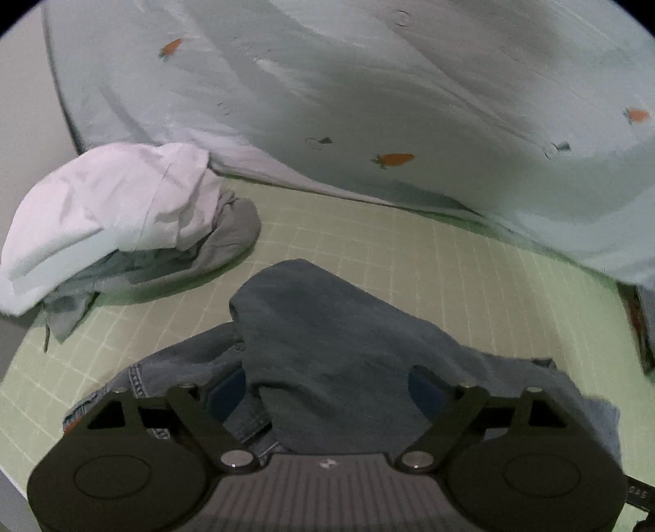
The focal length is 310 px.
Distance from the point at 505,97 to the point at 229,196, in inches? 18 inches
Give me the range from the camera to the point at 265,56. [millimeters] 339 millimeters
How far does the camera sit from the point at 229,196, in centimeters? 47 centimeters
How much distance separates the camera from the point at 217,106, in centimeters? 44 centimeters
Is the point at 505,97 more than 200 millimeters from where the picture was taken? yes
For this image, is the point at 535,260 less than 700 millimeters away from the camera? yes
